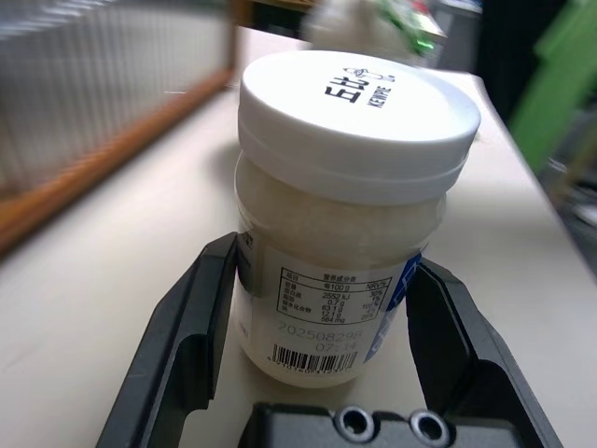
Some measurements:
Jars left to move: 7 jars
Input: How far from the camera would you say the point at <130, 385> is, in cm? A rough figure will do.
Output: 6
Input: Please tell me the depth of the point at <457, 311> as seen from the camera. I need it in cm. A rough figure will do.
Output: 8
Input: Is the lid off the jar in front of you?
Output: No, the lid is on the jar.
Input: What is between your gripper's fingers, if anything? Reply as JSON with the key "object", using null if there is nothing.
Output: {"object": "jar"}
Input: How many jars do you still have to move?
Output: 7 jars
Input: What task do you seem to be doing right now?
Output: Grasping a jar on a table
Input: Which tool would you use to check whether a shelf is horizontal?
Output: A spirit level
